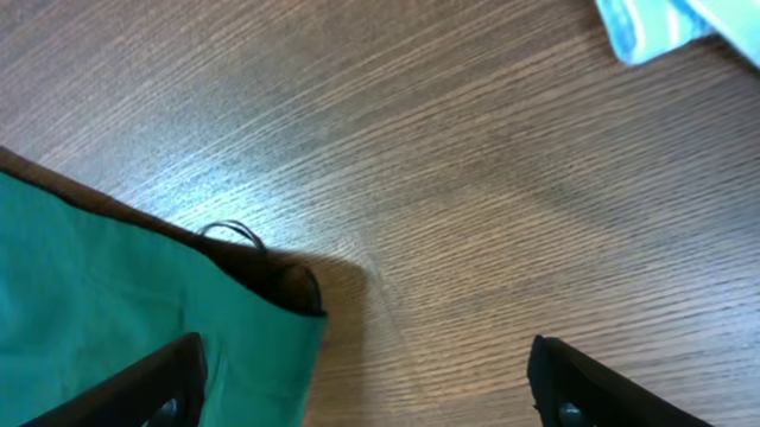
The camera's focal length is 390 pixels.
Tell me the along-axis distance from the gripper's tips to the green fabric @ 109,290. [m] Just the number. 0.125
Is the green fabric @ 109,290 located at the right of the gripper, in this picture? no
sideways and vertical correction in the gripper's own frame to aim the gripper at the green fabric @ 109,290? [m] left: 0.168 / down: 0.073
